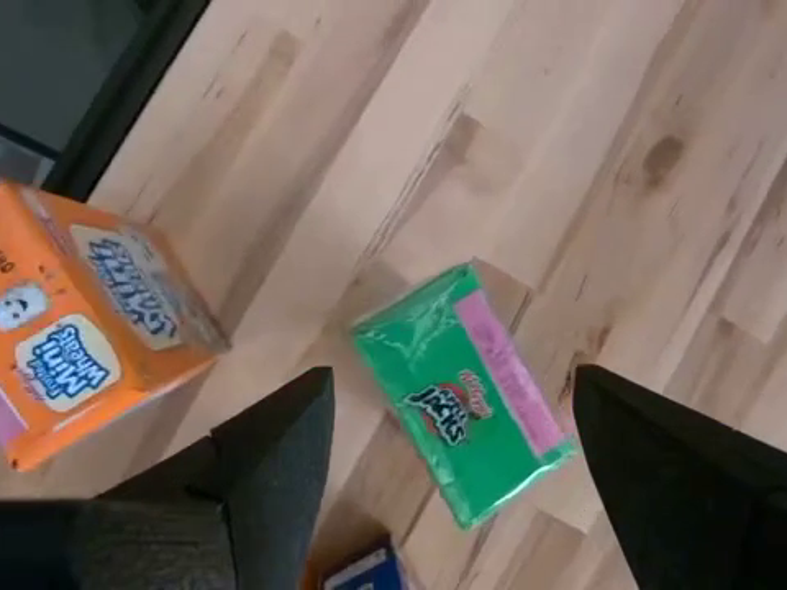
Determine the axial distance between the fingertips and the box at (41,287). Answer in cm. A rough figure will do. 4 cm in the pointing direction.
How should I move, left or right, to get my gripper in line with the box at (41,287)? Should be left.
